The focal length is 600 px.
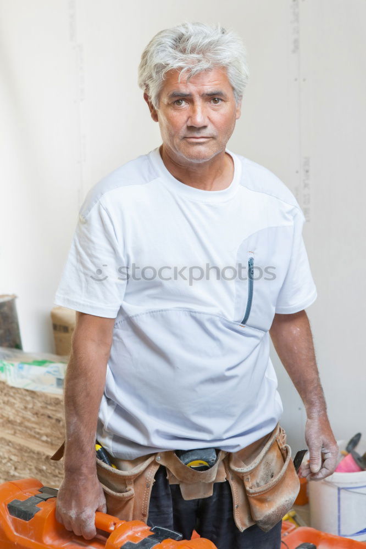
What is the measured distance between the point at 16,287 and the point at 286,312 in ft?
9.44

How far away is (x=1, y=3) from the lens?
12.3 ft

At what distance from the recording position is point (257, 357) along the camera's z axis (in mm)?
1434

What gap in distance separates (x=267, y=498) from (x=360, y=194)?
55.8 inches

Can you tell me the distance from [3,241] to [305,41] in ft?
8.14

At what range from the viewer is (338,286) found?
2.56 m

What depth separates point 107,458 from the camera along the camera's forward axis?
1396 millimetres

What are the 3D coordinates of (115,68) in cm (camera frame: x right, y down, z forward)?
(-36, -110, 319)

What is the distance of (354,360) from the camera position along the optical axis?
8.46 feet

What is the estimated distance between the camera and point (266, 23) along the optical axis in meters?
2.53

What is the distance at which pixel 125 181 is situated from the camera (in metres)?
1.31

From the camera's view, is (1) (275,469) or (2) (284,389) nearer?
(1) (275,469)

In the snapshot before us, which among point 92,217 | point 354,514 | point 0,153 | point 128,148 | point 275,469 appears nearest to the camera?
point 92,217

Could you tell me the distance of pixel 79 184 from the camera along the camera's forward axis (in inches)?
138

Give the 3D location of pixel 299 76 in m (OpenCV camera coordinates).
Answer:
(0.48, -0.82, 2.48)

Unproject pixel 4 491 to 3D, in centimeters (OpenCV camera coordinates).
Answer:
(-42, 51, 140)

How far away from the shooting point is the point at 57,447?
279 cm

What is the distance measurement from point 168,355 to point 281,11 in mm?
1776

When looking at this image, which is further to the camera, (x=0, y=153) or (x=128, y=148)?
(x=0, y=153)

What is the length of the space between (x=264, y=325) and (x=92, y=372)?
1.40 feet

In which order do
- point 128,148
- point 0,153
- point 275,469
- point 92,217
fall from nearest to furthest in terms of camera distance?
point 92,217, point 275,469, point 128,148, point 0,153

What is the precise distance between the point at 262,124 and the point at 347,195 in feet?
1.62
